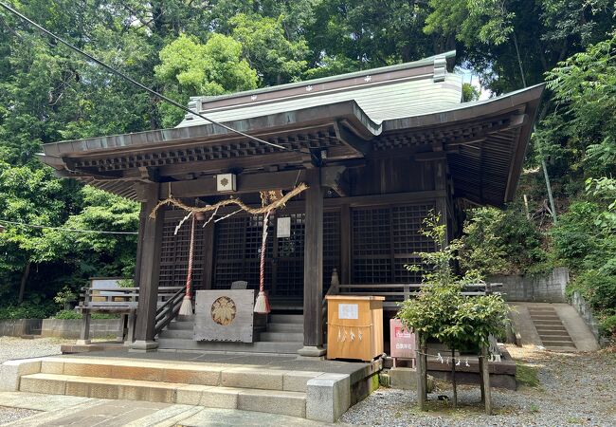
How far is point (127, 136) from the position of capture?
7352mm

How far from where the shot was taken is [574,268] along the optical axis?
16.3 metres

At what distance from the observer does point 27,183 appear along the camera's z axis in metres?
18.0

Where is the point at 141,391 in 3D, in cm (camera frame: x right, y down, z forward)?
(-229, 245, 565)

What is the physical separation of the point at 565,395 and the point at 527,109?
455cm

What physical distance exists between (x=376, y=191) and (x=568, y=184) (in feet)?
53.6

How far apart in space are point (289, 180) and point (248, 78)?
574 inches

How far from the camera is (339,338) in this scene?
673 cm

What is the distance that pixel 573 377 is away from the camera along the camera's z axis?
8.18 metres

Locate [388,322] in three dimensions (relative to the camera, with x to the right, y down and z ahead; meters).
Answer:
(1.56, 2.11, 7.97)

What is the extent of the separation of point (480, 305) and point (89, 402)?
209 inches

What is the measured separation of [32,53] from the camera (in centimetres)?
2164

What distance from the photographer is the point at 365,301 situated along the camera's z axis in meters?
6.58

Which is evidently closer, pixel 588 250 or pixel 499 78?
pixel 588 250

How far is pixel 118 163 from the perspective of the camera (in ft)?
26.2

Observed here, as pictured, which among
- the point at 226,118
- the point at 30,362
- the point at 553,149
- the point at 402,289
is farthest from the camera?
the point at 553,149

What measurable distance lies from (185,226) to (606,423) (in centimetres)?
918

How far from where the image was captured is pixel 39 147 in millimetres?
20219

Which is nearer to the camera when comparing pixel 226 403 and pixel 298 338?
pixel 226 403

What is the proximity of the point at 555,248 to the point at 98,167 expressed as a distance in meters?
17.3

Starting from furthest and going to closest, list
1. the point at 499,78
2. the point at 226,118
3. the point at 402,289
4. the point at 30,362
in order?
the point at 499,78
the point at 226,118
the point at 402,289
the point at 30,362

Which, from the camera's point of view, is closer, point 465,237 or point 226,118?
point 226,118

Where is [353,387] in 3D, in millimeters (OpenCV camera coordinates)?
(611, 2360, 5570)
